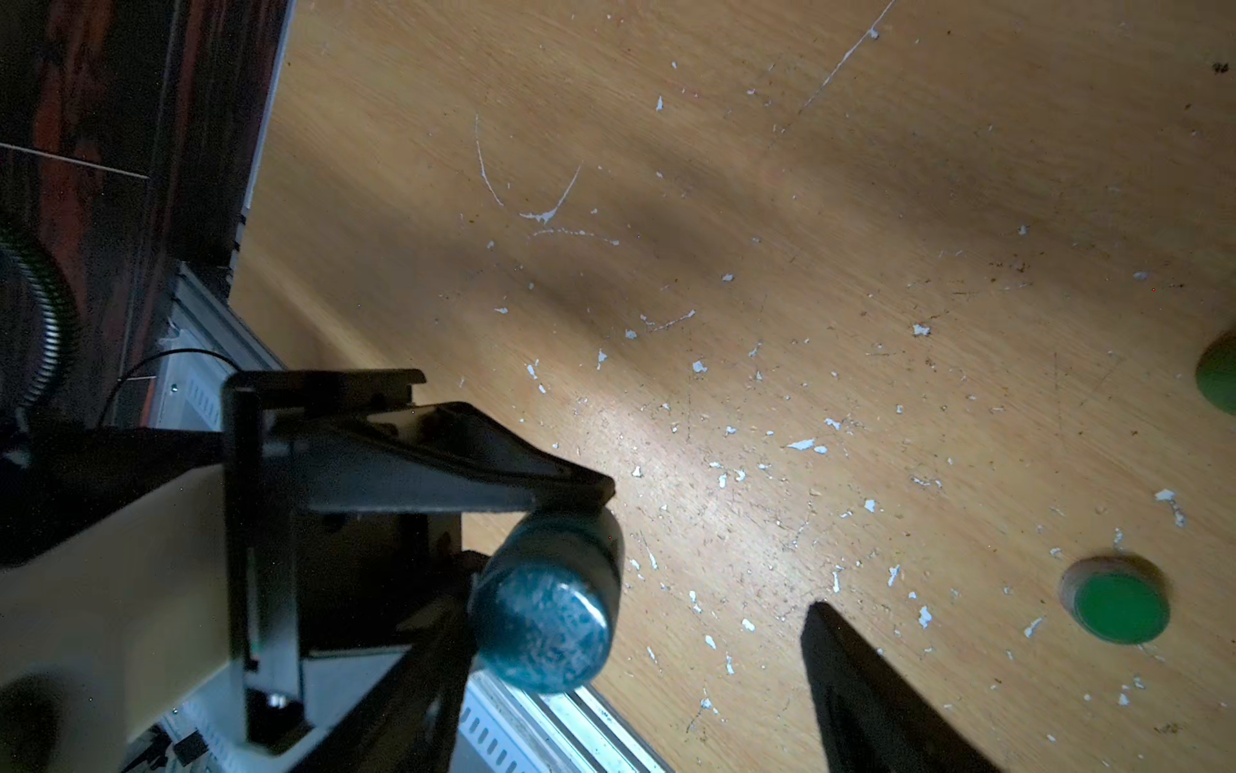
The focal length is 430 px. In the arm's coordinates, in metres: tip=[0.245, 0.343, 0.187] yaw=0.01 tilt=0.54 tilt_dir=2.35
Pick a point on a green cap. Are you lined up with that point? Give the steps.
Green cap: pixel (1122, 613)
Spot straight below the gripper: (628, 630)
Gap right in the picture: about 0.168 m
Gap up in the picture: about -0.051 m, ignoring height (the point only appears above the landing spot because of the viewpoint)
Picture right, in the arm's axes = (cos(yaw), sin(yaw)) = (cos(0.01), sin(0.01)) = (1.000, 0.010)
Picture up, in the arm's axes = (-sin(yaw), cos(yaw)) = (-0.010, 1.000)
Move = gap right * picture right + gap up * picture up = 0.168 * (1.000, 0.010) + (-0.051) * (-0.010, 1.000) = (0.169, -0.049) m
Goal = tip + move = (0.245, 0.343) + (0.169, -0.049) = (0.414, 0.294) m
Length of the move = sqrt(0.169^2 + (-0.049)^2) = 0.176 m
Lined up (within 0.02 m)? 0.176 >= 0.02, so no
